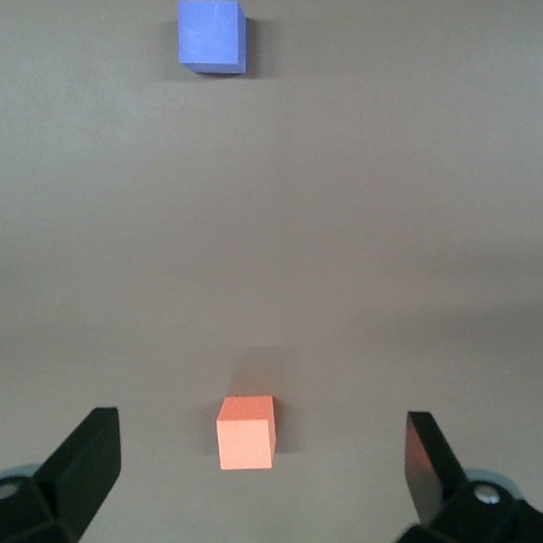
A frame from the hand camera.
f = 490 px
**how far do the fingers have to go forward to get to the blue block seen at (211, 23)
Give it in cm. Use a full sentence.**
The forward offset of the blue block seen at (211, 23) from the gripper's fingertips along the gripper's pointing direction is 34.1 centimetres.

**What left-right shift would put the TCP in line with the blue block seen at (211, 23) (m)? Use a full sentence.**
The side offset from the fingertips to the blue block seen at (211, 23) works out to 0.072 metres to the left.

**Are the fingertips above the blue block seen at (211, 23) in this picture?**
No.

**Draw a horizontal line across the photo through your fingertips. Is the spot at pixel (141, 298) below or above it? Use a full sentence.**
The spot at pixel (141, 298) appears above the fingertips in the photo.

